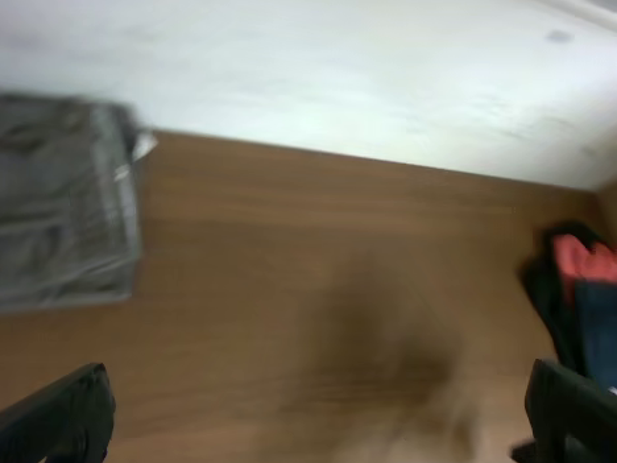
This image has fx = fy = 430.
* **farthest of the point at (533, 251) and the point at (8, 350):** The point at (533, 251)
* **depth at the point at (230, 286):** 0.600 m
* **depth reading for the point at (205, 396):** 0.527 m
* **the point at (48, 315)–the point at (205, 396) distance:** 0.205 m
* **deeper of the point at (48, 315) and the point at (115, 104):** The point at (115, 104)
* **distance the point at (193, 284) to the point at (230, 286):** 0.050 m
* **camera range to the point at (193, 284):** 0.582 m
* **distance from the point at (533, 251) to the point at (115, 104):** 0.824 m
